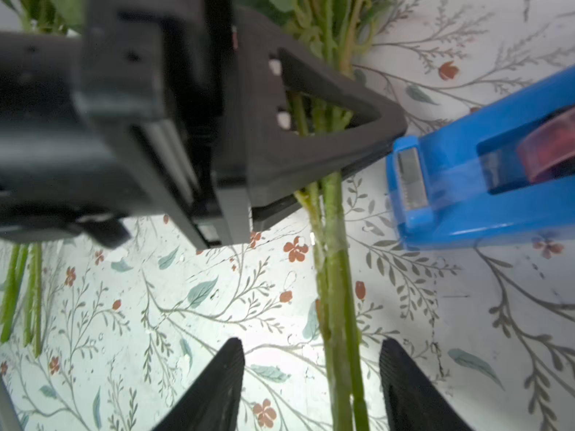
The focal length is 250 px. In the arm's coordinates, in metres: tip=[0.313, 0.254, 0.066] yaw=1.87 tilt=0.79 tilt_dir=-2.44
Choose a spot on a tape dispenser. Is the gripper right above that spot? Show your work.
Tape dispenser: pixel (495, 189)
Where the gripper would land: (315, 352)
Gap right in the image: about 0.073 m
Gap up in the image: about 0.060 m
Image right, in the arm's axes = (cos(yaw), sin(yaw)) = (cos(1.87), sin(1.87)) = (-0.295, 0.956)
Image up, in the arm's axes = (-sin(yaw), cos(yaw)) = (-0.956, -0.295)
Move = gap right * image right + gap up * image up = 0.073 * (-0.295, 0.956) + 0.060 * (-0.956, -0.295) = (-0.079, 0.052) m
Target = tip + move = (0.313, 0.254) + (-0.079, 0.052) = (0.234, 0.306) m
Length of the move = sqrt((-0.079)^2 + 0.052^2) = 0.095 m
Lined up (within 0.02 m)? 0.095 >= 0.02, so no
